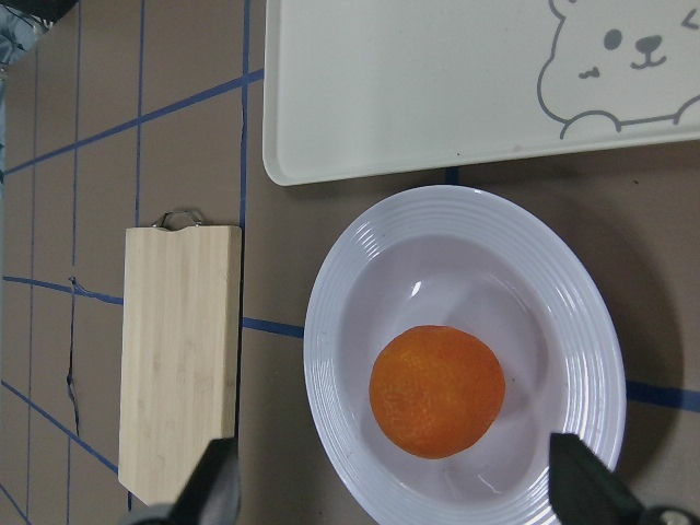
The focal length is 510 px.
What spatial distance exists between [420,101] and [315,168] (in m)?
0.112

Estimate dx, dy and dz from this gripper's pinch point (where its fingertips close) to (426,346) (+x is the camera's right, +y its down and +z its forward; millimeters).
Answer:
(27, -13, 114)

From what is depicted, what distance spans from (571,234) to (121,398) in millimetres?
589

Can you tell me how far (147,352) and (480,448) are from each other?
433mm

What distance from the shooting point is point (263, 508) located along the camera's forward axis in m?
0.465

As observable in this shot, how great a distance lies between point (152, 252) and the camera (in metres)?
0.592

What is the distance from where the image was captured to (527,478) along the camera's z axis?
27.1cm

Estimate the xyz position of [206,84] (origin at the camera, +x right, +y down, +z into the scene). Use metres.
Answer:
(-0.163, -0.190, 0.549)

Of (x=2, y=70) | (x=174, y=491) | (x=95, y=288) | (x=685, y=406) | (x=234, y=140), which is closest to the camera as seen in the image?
(x=685, y=406)

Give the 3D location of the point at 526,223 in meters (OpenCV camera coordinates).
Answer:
(0.089, -0.019, 0.264)

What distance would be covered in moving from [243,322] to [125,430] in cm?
28.0

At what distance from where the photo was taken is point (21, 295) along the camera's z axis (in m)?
1.016

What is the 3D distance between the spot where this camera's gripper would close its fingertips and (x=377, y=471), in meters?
0.196

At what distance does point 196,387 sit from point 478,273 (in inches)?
13.64

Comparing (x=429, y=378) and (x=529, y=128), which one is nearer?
(x=429, y=378)

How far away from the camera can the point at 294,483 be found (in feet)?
1.428

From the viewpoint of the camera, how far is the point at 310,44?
43.0 centimetres

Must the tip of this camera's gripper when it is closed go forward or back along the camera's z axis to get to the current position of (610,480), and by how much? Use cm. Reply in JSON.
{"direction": "back", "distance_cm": 4.2}

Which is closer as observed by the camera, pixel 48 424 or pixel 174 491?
pixel 174 491

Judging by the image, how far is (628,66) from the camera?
260 mm

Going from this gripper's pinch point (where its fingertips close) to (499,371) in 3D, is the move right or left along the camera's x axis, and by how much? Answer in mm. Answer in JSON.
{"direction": "right", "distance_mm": 70}

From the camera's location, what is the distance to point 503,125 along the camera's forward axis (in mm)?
307

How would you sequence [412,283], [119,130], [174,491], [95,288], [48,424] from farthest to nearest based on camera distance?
[48,424] → [95,288] → [119,130] → [174,491] → [412,283]

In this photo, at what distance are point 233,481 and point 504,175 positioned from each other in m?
0.237

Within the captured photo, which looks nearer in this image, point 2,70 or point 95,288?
point 95,288

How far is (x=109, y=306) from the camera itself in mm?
712

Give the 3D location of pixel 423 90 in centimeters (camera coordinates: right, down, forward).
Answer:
(4.6, -11.7, 34.8)
